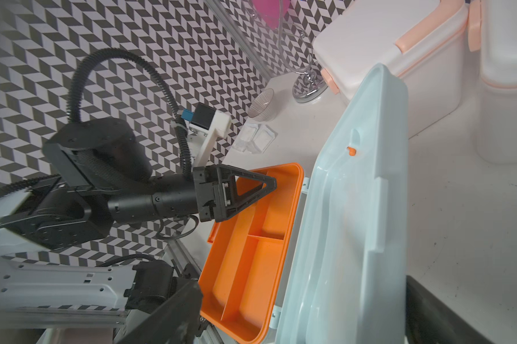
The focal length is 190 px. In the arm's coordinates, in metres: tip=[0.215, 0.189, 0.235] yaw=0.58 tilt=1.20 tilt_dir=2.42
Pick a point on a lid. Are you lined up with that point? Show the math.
Lid: pixel (514, 26)
Spot straight below the gripper: (385, 319)
Offset right in the image ≈ 0.183 m
Offset up in the image ≈ 0.173 m
Image right, in the arm's axes = (cos(yaw), sin(yaw)) = (cos(0.58), sin(0.58)) = (0.836, 0.548)
Image up, in the arm's axes = (-sin(yaw), cos(yaw)) = (-0.548, 0.836)
Move = offset right × image right + offset up × image up = 0.183 × (0.836, 0.548) + 0.173 × (-0.548, 0.836) = (0.058, 0.245) m
Goal = tip + move = (0.215, 0.189) + (0.058, 0.245) = (0.273, 0.434) m
Distance to move = √(0.058² + 0.245²) = 0.252 m
Lined up (within 0.02 m)? 0.252 ≥ 0.02, so no
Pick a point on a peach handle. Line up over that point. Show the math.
Peach handle: pixel (474, 18)
Spot straight below the gripper: (385, 319)
Offset right in the image ≈ 0.190 m
Offset up in the image ≈ 0.243 m
Image right, in the arm's axes = (cos(yaw), sin(yaw)) = (cos(0.58), sin(0.58)) = (0.836, 0.548)
Image up, in the arm's axes = (-sin(yaw), cos(yaw)) = (-0.548, 0.836)
Move = offset right × image right + offset up × image up = 0.190 × (0.836, 0.548) + 0.243 × (-0.548, 0.836) = (0.026, 0.307) m
Goal = tip + move = (0.215, 0.189) + (0.026, 0.307) = (0.241, 0.496) m
Distance to move = √(0.026² + 0.307²) = 0.308 m
Lined up before the move (within 0.02 m)? 0.308 ≥ 0.02, so no
